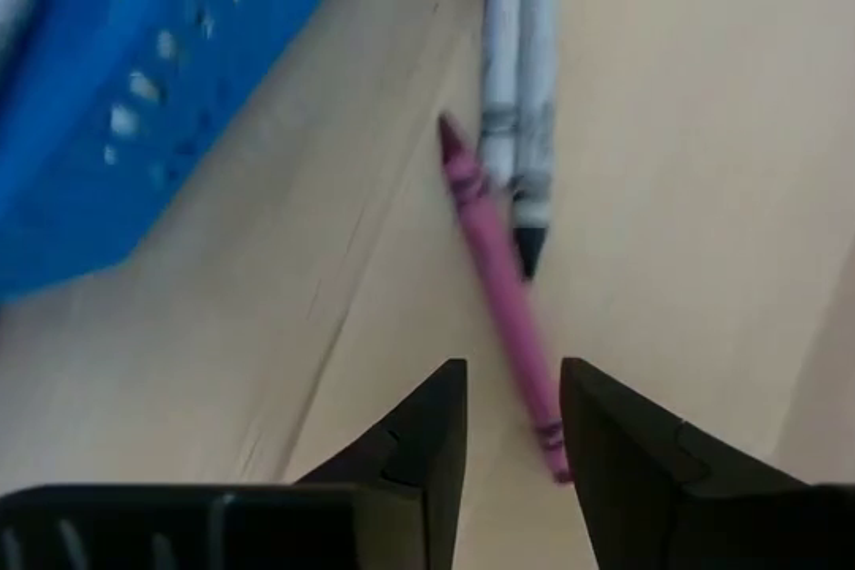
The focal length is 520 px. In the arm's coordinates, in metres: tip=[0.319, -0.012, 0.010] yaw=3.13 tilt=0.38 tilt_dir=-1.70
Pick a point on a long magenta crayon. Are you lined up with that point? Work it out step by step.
Long magenta crayon: at (490, 236)
Where the gripper would land: (508, 366)
Error right in the image ≈ -0.005 m
Error up in the image ≈ 0.031 m
Image right, in the arm's axes = (cos(yaw), sin(yaw)) = (cos(3.13), sin(3.13)) = (-1.000, 0.012)
Image up, in the arm's axes = (-sin(yaw), cos(yaw)) = (-0.012, -1.000)
Move = error right · image right + error up · image up = -0.005 · (-1.000, 0.012) + 0.031 · (-0.012, -1.000) = (0.005, -0.031) m
New position = tip + move = (0.319, -0.012) + (0.005, -0.031) = (0.324, -0.043) m
Distance to move = √(0.005² + (-0.031)²) = 0.031 m
Lined up (within 0.02 m)? 0.031 ≥ 0.02, so no
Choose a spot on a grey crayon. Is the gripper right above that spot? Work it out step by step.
Grey crayon: at (539, 152)
Where the gripper would land: (508, 366)
Error right in the image ≈ 0.007 m
Error up in the image ≈ 0.052 m
Image right, in the arm's axes = (cos(yaw), sin(yaw)) = (cos(3.13), sin(3.13)) = (-1.000, 0.012)
Image up, in the arm's axes = (-sin(yaw), cos(yaw)) = (-0.012, -1.000)
Move = error right · image right + error up · image up = 0.007 · (-1.000, 0.012) + 0.052 · (-0.012, -1.000) = (-0.008, -0.052) m
New position = tip + move = (0.319, -0.012) + (-0.008, -0.052) = (0.311, -0.064) m
Distance to move = √((-0.008)² + (-0.052)²) = 0.053 m
Lined up (within 0.02 m)? 0.053 ≥ 0.02, so no
